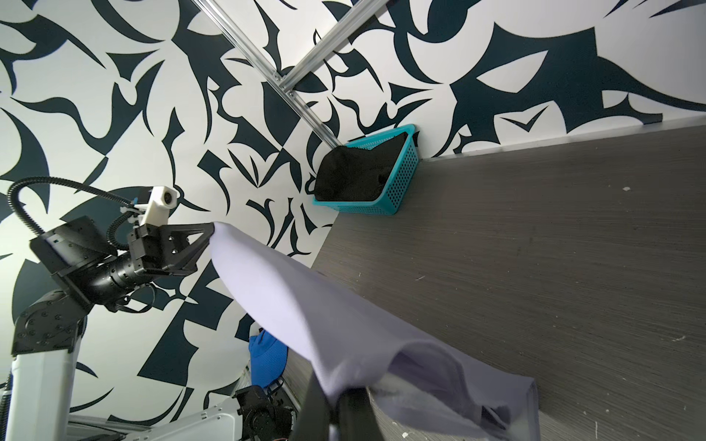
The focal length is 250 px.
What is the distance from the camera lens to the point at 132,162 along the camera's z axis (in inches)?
24.95

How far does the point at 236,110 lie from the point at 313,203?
36.6 centimetres

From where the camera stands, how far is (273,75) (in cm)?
80.4

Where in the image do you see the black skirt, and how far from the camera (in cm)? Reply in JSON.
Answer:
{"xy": [355, 172], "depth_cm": 90.9}

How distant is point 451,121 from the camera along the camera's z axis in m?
0.626

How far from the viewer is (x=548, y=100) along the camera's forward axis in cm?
47.1

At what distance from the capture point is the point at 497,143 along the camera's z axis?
23.74 inches

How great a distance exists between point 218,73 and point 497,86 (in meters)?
0.733

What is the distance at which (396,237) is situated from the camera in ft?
2.189

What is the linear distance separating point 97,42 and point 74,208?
1.219ft

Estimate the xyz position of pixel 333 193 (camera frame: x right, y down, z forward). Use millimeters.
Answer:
(-17, -99, 904)

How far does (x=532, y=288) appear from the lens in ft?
1.322

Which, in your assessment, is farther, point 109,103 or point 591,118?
point 109,103

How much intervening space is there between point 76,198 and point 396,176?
2.568 ft

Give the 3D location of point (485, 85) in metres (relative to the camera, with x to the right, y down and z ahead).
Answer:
(0.307, -0.266, 0.512)

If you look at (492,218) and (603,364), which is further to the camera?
(492,218)

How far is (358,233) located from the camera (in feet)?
2.604

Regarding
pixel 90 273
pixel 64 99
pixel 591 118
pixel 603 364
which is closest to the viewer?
pixel 603 364
